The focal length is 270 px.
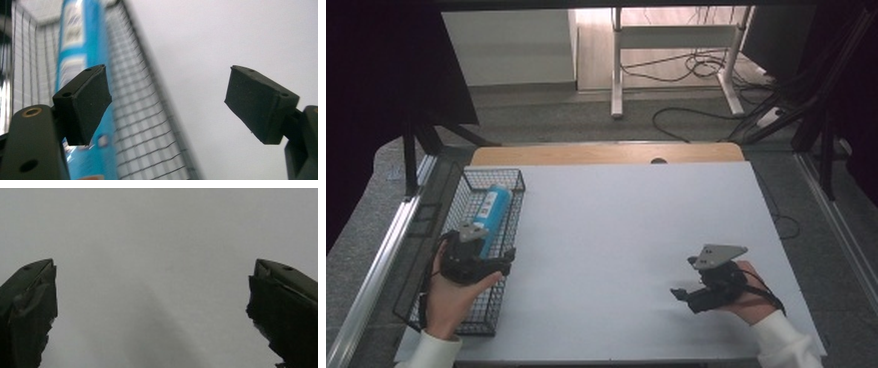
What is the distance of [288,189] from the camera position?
0.207m

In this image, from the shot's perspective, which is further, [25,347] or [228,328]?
[228,328]

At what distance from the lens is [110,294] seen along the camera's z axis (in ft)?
0.508

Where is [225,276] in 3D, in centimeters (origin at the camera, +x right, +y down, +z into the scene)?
(4.0, -0.1, 17.1)

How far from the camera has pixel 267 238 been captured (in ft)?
0.614

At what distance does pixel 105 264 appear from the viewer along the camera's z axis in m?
0.161

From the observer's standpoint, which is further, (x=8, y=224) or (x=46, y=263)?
(x=8, y=224)

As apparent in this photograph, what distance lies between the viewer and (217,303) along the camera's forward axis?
0.163 metres

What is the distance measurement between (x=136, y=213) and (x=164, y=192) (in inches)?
1.09

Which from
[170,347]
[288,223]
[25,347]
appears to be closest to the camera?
[25,347]

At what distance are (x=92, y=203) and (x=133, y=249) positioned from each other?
0.144 feet

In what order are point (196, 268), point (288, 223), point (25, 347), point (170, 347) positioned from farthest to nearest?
point (288, 223), point (196, 268), point (170, 347), point (25, 347)

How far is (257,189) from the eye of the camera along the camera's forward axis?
0.202 m

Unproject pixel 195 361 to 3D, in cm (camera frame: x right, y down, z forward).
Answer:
(1.9, 4.3, 14.9)

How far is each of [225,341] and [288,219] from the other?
100mm

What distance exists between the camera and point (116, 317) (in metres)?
0.151

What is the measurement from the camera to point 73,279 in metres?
0.155

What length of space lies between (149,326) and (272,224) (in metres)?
0.111

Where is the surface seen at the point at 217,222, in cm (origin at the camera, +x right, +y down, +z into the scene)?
(3.8, -3.8, 18.5)

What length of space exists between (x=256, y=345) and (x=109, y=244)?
0.332ft

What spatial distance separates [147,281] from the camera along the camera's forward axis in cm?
16.1

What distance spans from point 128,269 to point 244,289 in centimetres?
7.0

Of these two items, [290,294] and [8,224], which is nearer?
[290,294]
